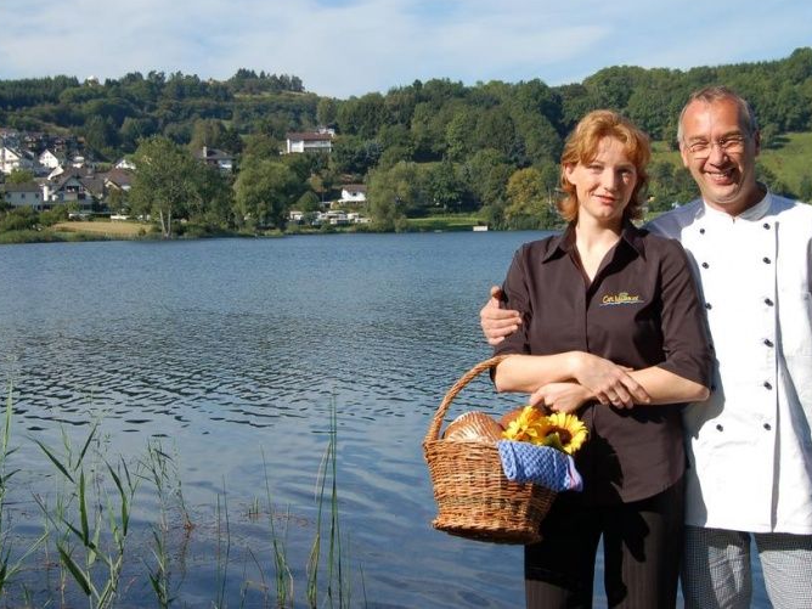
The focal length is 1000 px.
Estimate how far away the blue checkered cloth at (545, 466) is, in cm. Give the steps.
Edges: (499, 456), (581, 476)
Real size ≈ 27.9 cm
Apparent size = √((581 - 499)² + (476 - 456)²) = 84 px
Depth = focal length · real size / apparent size = 1000 · 27.9 / 84 = 332.1 cm
